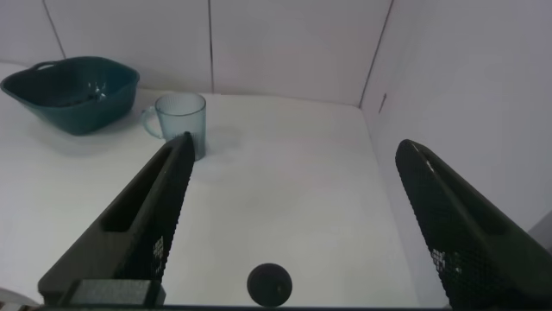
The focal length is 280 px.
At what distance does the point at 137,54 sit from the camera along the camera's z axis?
711mm

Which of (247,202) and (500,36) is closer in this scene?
(500,36)

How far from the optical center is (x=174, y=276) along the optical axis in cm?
35.7

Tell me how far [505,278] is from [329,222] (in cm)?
38.8

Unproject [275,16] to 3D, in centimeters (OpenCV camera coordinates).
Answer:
(0.4, -32.3, 63.6)

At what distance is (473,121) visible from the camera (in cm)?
31.7

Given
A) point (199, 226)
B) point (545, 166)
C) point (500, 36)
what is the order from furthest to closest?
point (199, 226), point (500, 36), point (545, 166)

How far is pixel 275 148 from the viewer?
1.907 feet

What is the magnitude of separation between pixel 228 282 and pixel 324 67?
21.67 inches

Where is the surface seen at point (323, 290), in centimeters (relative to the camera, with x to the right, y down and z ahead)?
(6.5, 17.1, 36.1)

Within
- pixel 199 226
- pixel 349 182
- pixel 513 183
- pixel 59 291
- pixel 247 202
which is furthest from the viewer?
pixel 349 182

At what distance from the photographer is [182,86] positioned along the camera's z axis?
0.755m

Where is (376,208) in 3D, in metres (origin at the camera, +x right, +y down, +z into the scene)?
(0.176, 0.086, 0.480)

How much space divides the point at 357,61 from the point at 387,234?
1.433 ft

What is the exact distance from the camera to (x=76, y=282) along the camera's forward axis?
0.064 meters

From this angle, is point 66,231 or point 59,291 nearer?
point 59,291

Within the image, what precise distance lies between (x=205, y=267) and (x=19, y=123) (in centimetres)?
51.9

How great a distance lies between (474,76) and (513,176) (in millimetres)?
132

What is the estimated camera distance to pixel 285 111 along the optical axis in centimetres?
70.1

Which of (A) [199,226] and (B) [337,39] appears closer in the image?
(A) [199,226]

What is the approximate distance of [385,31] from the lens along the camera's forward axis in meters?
0.629

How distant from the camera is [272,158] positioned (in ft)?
1.823

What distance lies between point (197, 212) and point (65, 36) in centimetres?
61.8
